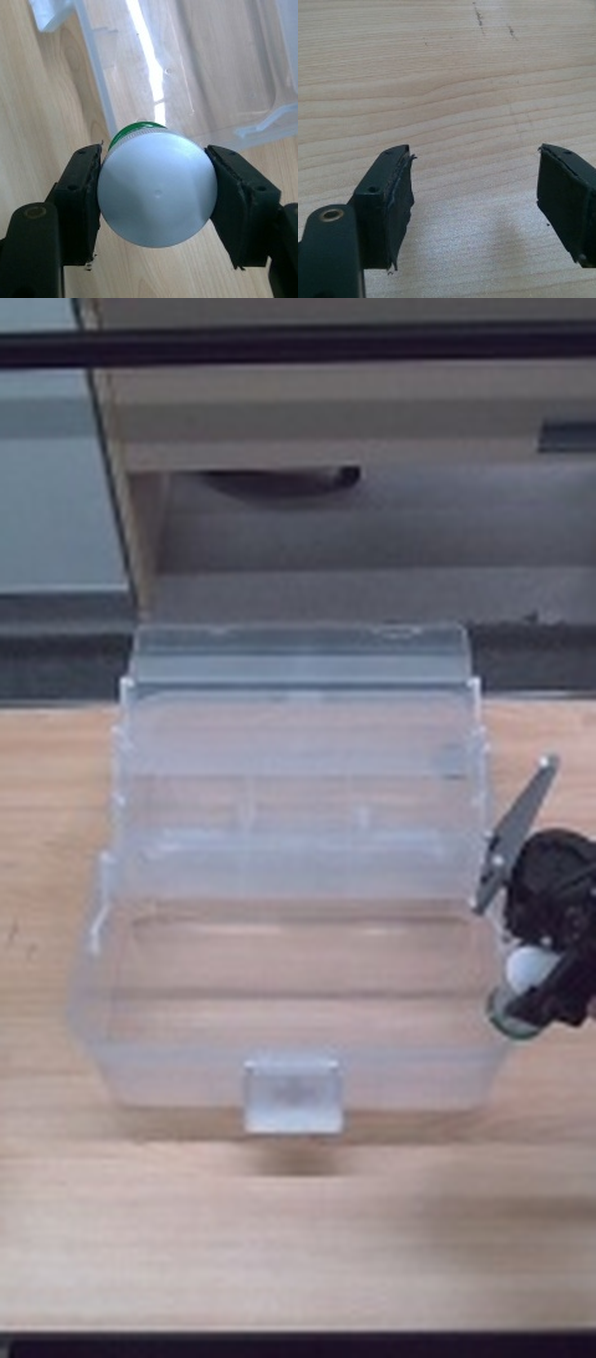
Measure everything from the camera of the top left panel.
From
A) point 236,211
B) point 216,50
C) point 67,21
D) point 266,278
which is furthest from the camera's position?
point 266,278

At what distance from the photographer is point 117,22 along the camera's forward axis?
0.267 metres

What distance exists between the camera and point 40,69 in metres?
0.259

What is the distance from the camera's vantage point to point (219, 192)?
0.299 ft

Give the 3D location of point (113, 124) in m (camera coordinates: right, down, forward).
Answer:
(-0.036, -0.025, 0.272)

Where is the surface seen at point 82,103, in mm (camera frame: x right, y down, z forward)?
(-67, -46, 267)

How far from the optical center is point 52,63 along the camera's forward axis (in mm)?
261

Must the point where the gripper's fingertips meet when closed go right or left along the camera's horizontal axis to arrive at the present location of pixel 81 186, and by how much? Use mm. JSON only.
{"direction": "left", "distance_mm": 20}

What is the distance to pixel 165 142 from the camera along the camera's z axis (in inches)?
3.42

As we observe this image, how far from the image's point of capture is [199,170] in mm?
89

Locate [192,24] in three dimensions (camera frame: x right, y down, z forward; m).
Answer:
(0.045, -0.127, 0.278)

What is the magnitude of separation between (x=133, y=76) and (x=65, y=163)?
0.367ft

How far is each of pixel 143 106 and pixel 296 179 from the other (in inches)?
7.28

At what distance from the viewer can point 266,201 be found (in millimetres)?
73

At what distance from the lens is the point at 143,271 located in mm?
287

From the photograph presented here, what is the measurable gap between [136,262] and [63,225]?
0.765 feet

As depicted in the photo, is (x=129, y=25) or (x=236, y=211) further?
(x=129, y=25)

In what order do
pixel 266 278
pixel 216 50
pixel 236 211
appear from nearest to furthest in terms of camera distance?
pixel 236 211 < pixel 216 50 < pixel 266 278

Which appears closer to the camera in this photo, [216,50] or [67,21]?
[67,21]

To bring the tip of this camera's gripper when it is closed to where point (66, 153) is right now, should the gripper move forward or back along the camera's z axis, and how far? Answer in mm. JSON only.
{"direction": "forward", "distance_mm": 155}

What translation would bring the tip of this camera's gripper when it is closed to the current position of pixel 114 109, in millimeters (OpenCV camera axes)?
(-36, -46, 159)

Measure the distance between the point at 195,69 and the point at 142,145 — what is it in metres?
0.217

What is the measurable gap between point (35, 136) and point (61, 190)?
212mm

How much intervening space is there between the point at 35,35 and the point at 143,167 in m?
0.235

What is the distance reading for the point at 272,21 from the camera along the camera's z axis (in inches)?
11.43

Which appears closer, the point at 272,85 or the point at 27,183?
the point at 27,183

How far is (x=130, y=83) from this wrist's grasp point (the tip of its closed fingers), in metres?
0.176
